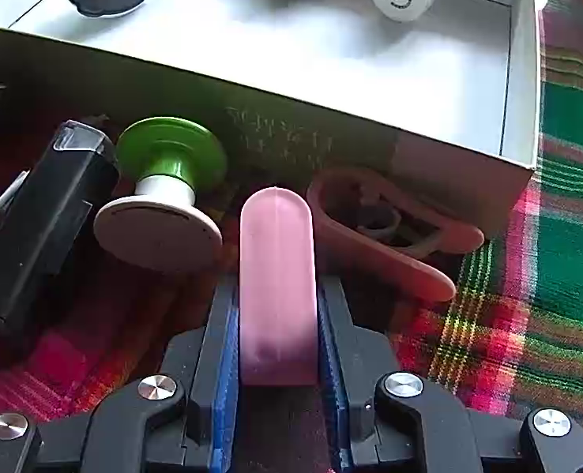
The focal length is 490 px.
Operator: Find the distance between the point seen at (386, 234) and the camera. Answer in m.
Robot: 0.129
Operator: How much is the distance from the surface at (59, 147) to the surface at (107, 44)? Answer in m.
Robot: 0.090
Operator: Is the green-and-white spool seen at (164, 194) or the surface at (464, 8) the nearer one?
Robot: green-and-white spool seen at (164, 194)
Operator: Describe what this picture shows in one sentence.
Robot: A dark gripper reaches over a plaid cloth toward a pink, round-ended bar, with a green-and-white spool-shaped item, a black object, a reddish looped item and an open box nearby.
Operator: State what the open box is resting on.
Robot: The open box is on a plaid cloth.
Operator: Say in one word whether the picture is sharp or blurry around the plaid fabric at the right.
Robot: Sharp
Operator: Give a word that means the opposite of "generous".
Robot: Stingy
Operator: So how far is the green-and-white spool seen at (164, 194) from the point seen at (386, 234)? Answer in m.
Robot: 0.059
